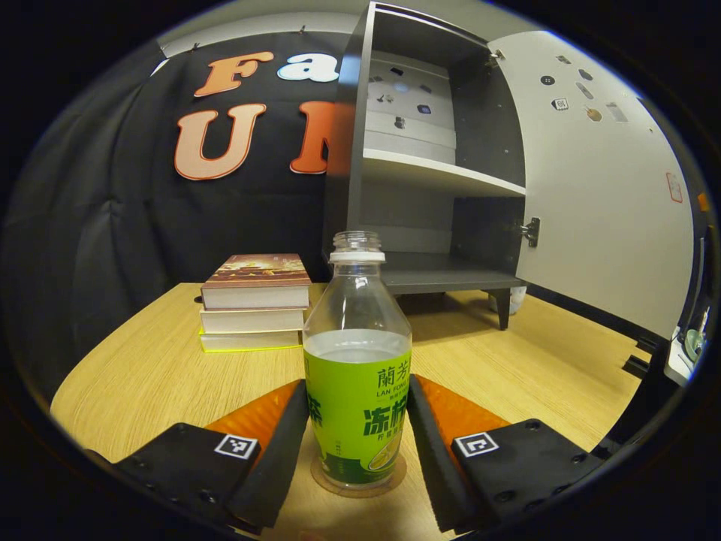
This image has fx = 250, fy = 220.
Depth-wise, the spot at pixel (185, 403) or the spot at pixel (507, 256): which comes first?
The spot at pixel (185, 403) is nearer.
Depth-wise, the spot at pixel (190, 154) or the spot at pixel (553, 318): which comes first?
The spot at pixel (553, 318) is nearer.
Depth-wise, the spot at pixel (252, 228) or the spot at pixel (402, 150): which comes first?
The spot at pixel (402, 150) is nearer.
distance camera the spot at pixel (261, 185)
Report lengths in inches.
The spot at pixel (261, 185) sits about 25.5 in away.
